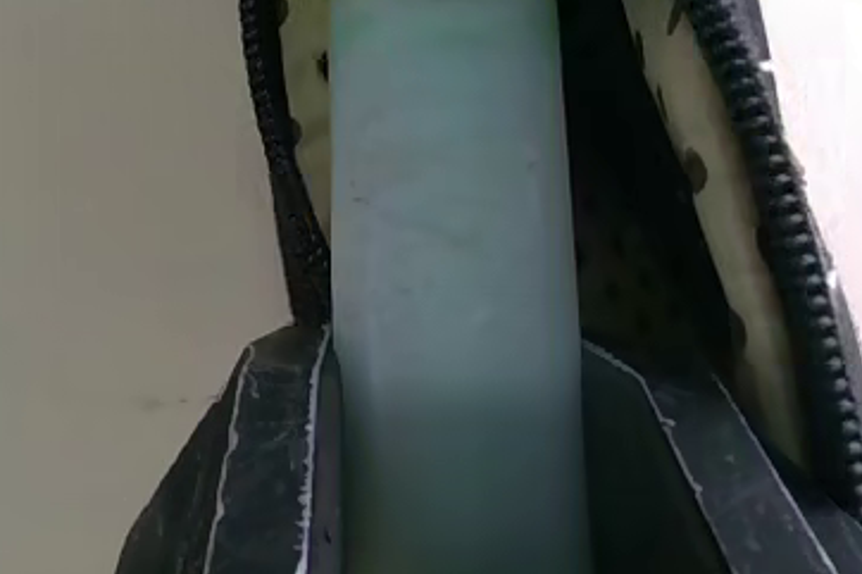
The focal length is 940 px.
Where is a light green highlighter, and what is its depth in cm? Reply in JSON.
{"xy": [448, 277], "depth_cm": 8.3}
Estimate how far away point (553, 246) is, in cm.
8.4
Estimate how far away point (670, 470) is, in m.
0.067
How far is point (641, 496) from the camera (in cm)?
7.1
